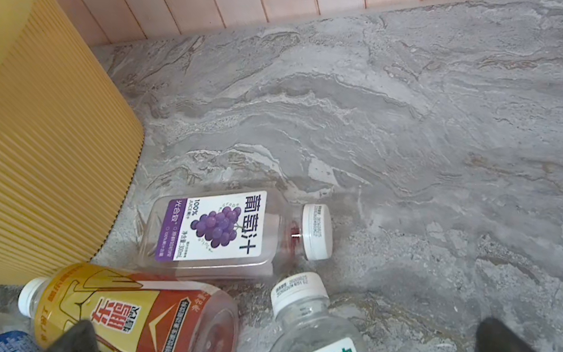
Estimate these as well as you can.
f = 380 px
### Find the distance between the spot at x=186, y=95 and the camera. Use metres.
0.470 m

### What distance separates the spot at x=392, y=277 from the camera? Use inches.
11.8 in

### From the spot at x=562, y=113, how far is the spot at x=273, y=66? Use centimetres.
29.6 cm

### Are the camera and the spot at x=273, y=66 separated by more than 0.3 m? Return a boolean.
true

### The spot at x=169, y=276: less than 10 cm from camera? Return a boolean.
false

